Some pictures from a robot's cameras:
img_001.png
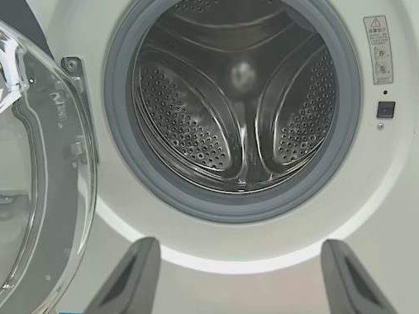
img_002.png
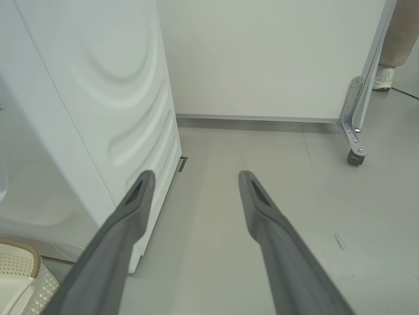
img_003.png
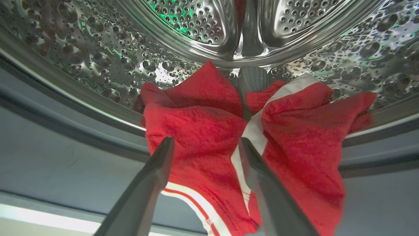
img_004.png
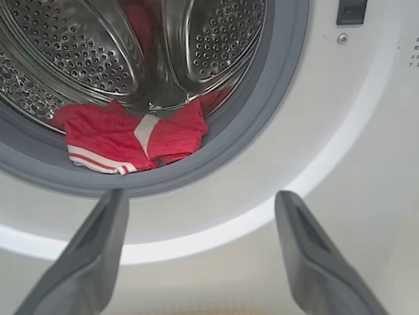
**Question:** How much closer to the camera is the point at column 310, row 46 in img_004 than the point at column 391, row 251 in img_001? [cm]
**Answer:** 24.1

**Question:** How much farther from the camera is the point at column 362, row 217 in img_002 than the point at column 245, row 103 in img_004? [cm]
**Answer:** 28.7

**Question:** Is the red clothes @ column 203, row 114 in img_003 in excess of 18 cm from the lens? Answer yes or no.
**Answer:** No.

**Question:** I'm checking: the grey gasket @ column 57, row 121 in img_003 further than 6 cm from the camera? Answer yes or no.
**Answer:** Yes.

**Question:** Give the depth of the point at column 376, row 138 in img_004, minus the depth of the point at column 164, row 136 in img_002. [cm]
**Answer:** -30.8

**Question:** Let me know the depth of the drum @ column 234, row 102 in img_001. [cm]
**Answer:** 63.4

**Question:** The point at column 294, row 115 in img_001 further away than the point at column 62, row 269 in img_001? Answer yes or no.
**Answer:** Yes.

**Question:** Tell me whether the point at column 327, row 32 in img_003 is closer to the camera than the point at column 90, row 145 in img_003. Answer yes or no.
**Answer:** No.

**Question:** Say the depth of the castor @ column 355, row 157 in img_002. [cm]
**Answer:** 76.0

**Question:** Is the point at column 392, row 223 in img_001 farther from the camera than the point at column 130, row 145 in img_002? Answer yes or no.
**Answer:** Yes.

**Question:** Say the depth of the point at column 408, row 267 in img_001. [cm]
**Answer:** 55.9

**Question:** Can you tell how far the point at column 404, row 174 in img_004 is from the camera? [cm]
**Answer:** 35.5

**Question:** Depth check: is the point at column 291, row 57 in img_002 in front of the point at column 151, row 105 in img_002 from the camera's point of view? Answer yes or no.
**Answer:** No.

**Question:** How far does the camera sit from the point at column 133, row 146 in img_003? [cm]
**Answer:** 14.9

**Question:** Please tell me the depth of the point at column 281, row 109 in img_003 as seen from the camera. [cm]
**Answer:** 16.8

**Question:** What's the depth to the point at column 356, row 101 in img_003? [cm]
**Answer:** 12.8

